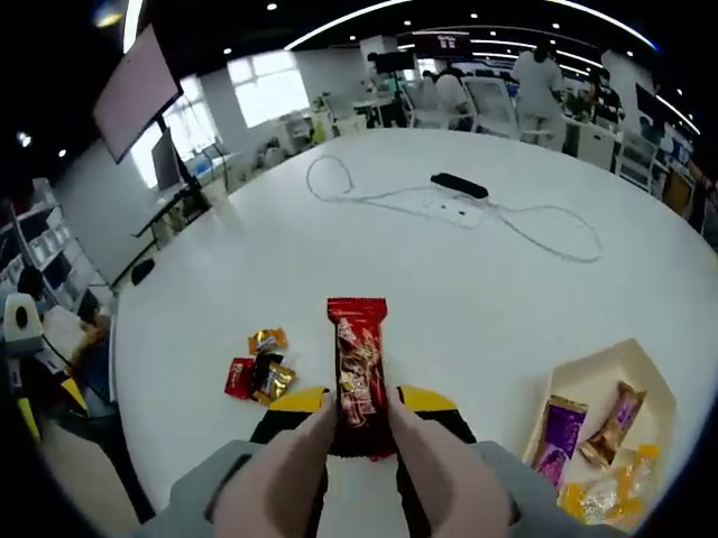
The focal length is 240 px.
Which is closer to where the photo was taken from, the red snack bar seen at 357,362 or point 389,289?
It's the red snack bar seen at 357,362.
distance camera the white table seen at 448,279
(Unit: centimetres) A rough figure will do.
24 centimetres.
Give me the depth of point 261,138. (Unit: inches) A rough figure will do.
Maybe 156 inches.
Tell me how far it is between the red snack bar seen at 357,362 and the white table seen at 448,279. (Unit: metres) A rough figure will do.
It's about 0.16 metres.
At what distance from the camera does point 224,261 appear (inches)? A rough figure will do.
Somewhere near 15 inches.
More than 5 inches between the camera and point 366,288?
yes
